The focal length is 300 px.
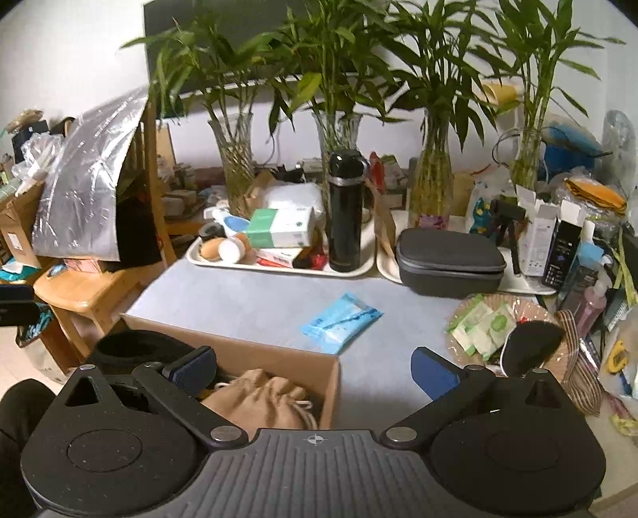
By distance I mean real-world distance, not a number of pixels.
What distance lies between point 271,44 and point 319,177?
59.3 centimetres

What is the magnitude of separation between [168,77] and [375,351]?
675mm

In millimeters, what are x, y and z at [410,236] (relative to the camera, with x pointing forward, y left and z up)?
(565, -186, 80)

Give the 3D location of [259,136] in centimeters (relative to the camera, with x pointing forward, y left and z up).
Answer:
(116.3, 23.9, 59.8)

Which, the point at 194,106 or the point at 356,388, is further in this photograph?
the point at 194,106

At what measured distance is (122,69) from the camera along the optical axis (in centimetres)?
94.9

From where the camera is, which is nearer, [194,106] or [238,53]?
[238,53]

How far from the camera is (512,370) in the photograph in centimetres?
35.4

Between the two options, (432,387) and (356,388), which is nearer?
(432,387)

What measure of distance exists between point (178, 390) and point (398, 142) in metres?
1.143

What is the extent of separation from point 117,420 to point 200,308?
0.514 meters

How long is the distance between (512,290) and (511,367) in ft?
0.714

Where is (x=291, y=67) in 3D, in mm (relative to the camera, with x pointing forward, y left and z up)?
(518, 52, 441)

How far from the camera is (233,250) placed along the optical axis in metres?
0.607

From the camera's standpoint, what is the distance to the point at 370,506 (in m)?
0.038

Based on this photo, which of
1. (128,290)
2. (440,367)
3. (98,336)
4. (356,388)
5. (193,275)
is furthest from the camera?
(98,336)

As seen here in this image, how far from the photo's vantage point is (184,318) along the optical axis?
518 mm

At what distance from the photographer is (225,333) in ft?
1.602

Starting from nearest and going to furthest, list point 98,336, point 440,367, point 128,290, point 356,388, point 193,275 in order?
point 440,367 < point 356,388 < point 193,275 < point 128,290 < point 98,336

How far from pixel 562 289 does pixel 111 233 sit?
41.46 inches

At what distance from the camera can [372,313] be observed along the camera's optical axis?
19.85 inches

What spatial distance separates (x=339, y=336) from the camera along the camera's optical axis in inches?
18.01

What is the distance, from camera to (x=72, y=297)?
61.6 cm
